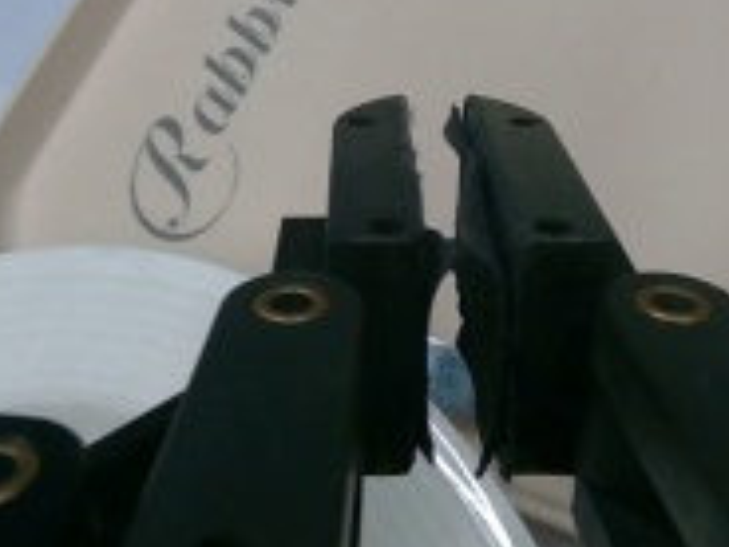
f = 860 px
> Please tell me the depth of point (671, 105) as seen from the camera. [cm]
18.6 cm
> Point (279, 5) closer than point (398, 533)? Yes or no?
no
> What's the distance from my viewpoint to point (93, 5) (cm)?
23.6 cm
